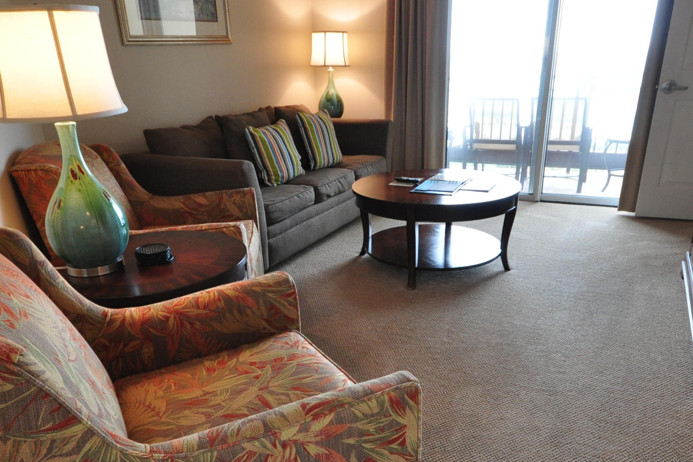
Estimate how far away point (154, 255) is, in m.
1.716
